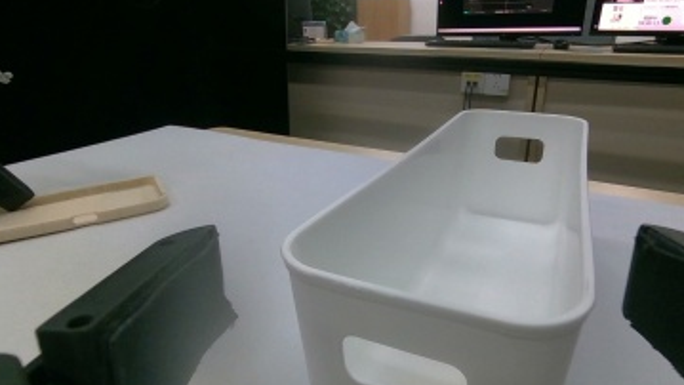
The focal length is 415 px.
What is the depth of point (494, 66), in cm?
114.0
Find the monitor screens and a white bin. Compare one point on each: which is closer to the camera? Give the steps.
Monitor screens: at (593, 2), depth ≈ 154.2 cm
White bin: at (460, 269), depth ≈ 30.0 cm
Depths: 30.0 < 154.2
Answer: white bin
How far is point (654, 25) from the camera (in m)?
1.474
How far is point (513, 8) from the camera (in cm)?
167.8
